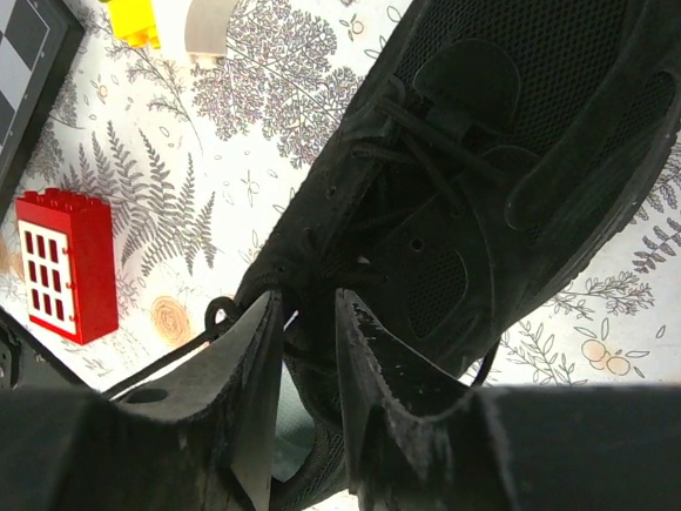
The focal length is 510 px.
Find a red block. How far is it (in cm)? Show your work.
Location: (62, 217)
Opposite edges: (62, 191), (73, 341)
Span in the image = sqrt((73 - 62)^2 + (341 - 191)^2) = 150 px
Real span: about 10.5 cm
Depth = focal length * real span / span in the image = 510 * 10.5 / 150 = 35.7 cm
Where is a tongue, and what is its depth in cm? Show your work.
Location: (466, 79)
Opposite edges: (418, 91), (520, 85)
Span in the image = sqrt((520 - 418)^2 + (91 - 85)^2) = 102 px
Real span: about 2.8 cm
Depth = focal length * real span / span in the image = 510 * 2.8 / 102 = 14.0 cm
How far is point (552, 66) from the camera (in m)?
0.135
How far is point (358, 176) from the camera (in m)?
0.153
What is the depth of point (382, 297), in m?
0.156
